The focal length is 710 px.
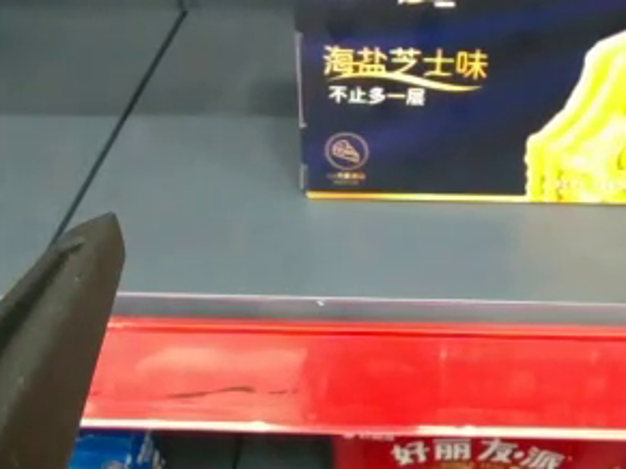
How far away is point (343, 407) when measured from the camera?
0.802 feet

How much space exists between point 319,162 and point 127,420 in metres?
0.12

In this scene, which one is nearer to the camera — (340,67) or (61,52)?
(340,67)

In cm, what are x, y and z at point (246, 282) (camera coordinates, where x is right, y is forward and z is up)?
(-2.4, 25.5, -1.8)

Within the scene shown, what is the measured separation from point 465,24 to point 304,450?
1.631ft

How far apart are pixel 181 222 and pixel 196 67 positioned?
5.61 inches

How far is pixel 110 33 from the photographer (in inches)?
17.29

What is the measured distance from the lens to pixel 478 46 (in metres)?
0.25

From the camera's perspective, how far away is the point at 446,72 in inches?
10.05

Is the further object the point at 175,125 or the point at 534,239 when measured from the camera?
the point at 175,125

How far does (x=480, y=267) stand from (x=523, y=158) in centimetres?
5.1

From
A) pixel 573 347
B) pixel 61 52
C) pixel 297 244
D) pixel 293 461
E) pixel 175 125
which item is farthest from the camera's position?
pixel 293 461

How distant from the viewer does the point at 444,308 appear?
0.24m

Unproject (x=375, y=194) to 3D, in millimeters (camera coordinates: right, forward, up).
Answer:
(26, 290, 16)

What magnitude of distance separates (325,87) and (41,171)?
141 mm

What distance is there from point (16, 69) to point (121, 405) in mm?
238

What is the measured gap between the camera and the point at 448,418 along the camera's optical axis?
0.789 feet

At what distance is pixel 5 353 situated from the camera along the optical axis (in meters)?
0.09

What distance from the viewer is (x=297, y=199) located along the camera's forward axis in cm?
29.4

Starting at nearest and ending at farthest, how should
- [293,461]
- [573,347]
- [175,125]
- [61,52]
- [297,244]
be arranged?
1. [573,347]
2. [297,244]
3. [175,125]
4. [61,52]
5. [293,461]

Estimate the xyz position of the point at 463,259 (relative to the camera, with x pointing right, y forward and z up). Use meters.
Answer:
(0.056, 0.259, -0.009)

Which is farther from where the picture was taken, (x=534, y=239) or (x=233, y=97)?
(x=233, y=97)

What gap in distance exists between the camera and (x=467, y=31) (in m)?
0.25
